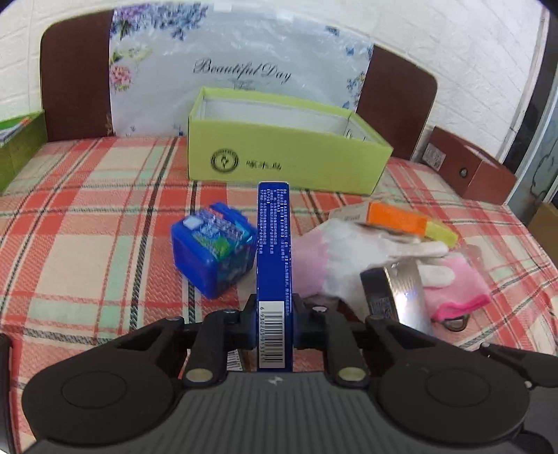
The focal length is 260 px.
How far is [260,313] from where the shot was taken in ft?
0.413

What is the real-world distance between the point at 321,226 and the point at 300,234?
5.8 cm

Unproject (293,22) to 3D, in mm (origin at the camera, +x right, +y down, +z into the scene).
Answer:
(33, -371, 337)

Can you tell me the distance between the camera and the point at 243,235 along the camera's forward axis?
0.672 feet

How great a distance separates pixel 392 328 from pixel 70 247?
0.287 metres

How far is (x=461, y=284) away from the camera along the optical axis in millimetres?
171

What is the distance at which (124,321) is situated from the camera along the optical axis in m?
0.178

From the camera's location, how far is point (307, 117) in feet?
1.413

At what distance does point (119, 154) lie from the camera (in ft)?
1.144

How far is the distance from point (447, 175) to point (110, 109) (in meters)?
0.758

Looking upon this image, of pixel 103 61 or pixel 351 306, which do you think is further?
pixel 103 61

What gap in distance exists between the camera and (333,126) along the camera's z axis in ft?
1.473

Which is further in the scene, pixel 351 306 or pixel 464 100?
pixel 464 100

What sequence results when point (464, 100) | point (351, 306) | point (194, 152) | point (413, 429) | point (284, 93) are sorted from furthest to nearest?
point (464, 100) → point (284, 93) → point (194, 152) → point (351, 306) → point (413, 429)

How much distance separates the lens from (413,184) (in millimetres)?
475

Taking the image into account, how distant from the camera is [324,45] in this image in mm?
376

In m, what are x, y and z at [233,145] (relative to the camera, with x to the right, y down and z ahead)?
(-0.049, -0.107, 0.293)

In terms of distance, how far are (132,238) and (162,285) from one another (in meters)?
0.070

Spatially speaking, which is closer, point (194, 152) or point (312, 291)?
point (312, 291)

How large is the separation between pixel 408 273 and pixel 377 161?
237 mm

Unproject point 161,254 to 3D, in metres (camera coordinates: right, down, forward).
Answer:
(-0.110, 0.018, 0.237)

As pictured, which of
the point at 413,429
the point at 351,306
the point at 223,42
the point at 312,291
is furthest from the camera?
the point at 223,42

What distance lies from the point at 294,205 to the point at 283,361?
23.7cm
